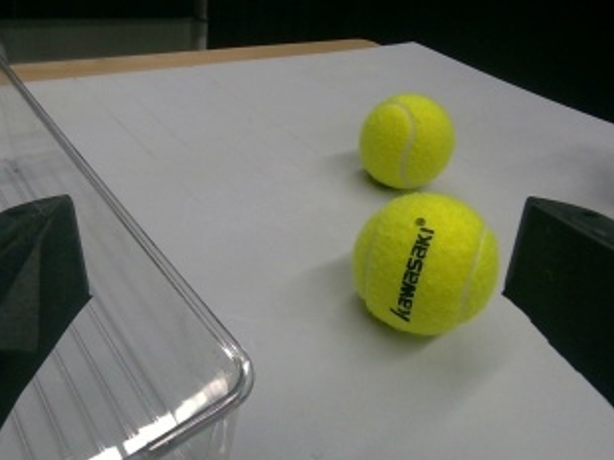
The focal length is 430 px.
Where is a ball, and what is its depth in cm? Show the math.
Location: (426, 246)
Edges: (353, 263), (498, 263)
Size in pixels = 498 - 353 = 145 px
Real size: about 6.2 cm
Depth = focal length * real size / size in pixels = 430 * 6.2 / 145 = 18.4 cm
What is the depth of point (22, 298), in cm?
6.8
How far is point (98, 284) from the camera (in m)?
0.209
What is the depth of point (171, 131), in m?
0.344
